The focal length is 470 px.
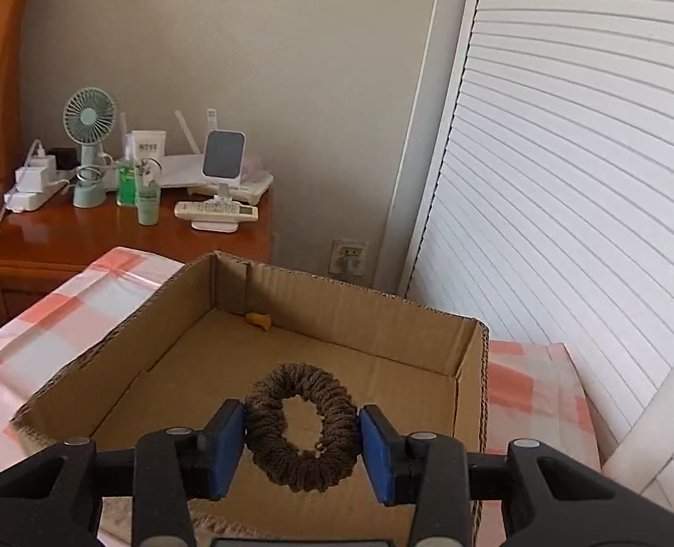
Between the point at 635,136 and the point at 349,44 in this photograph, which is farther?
the point at 349,44

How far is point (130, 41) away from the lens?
79.7 centimetres

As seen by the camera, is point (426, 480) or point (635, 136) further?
point (635, 136)

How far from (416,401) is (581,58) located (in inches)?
18.22

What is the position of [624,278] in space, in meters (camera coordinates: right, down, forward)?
(0.297, 0.000, 0.416)

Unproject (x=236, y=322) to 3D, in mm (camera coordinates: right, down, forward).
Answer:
(-94, 46, 428)

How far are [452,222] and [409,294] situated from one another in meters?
0.25

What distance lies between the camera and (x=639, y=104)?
39.2cm

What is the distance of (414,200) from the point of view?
1.04m

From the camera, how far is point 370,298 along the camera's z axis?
399 millimetres

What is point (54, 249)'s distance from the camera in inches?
24.26

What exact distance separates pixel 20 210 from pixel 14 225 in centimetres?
5.3

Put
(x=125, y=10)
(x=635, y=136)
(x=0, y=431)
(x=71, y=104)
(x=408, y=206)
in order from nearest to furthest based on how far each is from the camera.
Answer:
1. (x=0, y=431)
2. (x=635, y=136)
3. (x=71, y=104)
4. (x=125, y=10)
5. (x=408, y=206)

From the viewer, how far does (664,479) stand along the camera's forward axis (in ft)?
0.92

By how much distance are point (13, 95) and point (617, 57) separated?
37.76 inches

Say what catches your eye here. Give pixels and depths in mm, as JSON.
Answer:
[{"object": "brown scrunchie", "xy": [301, 427], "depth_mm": 331}, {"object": "open cardboard box", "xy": [168, 339], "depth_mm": 371}]

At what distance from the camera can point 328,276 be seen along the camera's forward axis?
1.15 meters

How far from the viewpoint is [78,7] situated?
735 mm
